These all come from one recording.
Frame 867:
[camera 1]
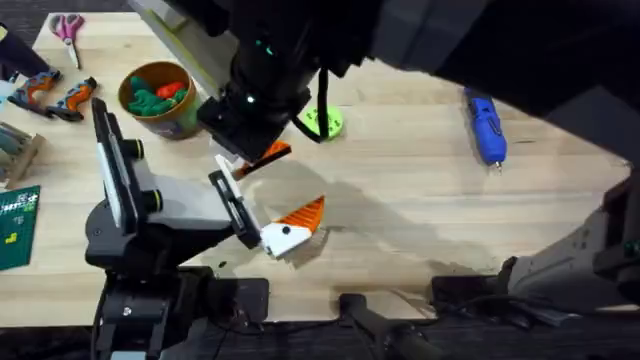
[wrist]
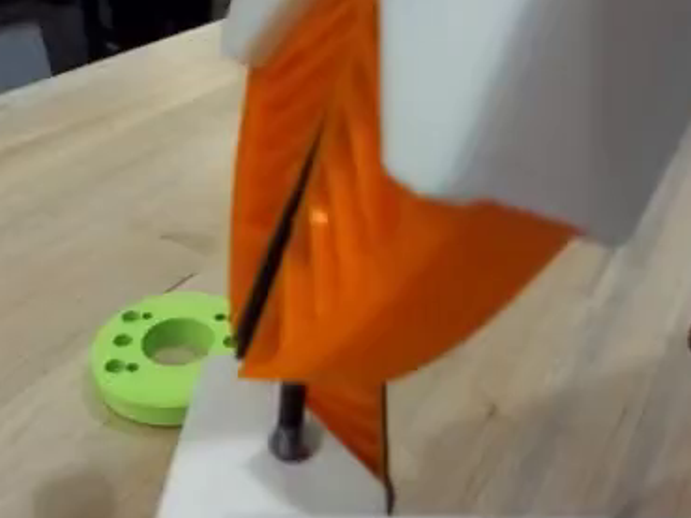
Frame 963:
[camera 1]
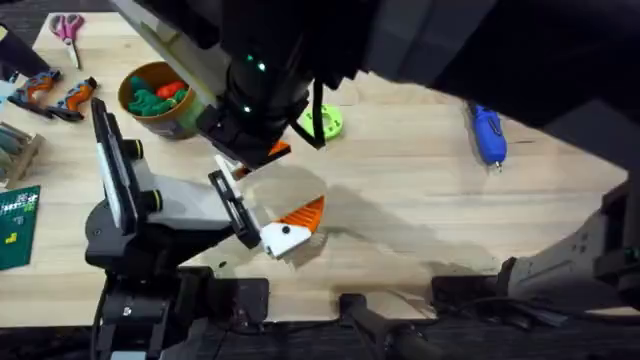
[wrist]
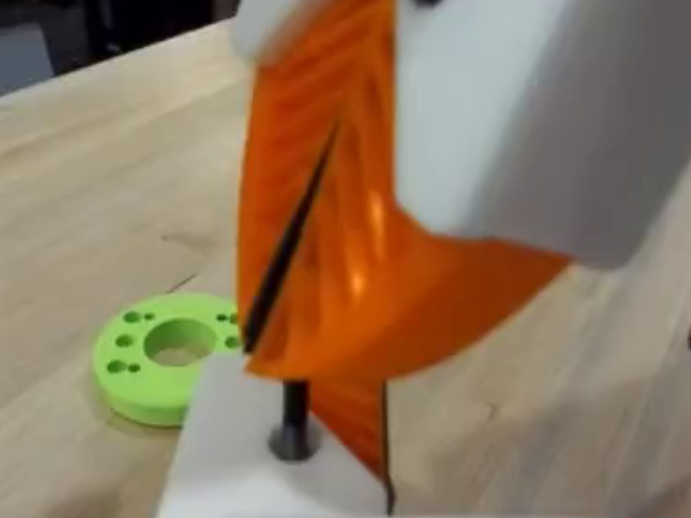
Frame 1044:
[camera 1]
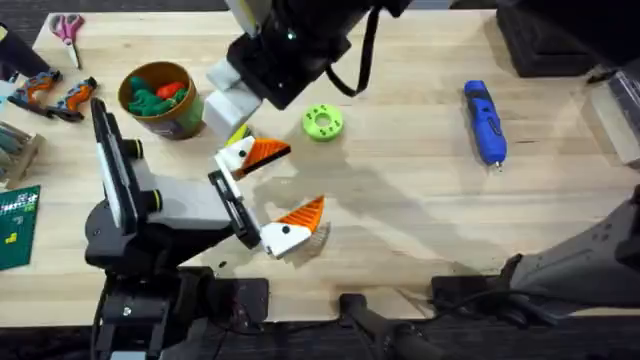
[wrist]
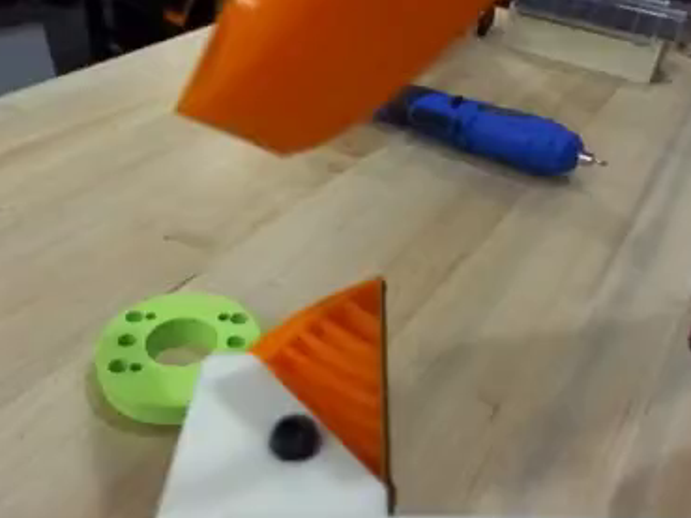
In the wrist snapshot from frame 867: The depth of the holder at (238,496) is eleven centimetres.
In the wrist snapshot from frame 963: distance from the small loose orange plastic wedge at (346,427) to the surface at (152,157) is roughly forty-nine centimetres
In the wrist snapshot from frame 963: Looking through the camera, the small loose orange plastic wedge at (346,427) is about thirteen centimetres away.
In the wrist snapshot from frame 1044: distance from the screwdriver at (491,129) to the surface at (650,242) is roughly sixteen centimetres
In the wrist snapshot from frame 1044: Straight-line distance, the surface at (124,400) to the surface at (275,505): twenty-three centimetres.
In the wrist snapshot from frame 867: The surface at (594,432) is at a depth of thirty-six centimetres.
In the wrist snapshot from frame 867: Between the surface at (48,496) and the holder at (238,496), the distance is twenty-five centimetres.
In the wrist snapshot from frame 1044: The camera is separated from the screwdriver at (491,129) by fifty-nine centimetres.
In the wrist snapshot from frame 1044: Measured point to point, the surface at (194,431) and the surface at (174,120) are fifty-one centimetres apart.
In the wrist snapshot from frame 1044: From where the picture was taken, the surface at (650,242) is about fifty-two centimetres away.
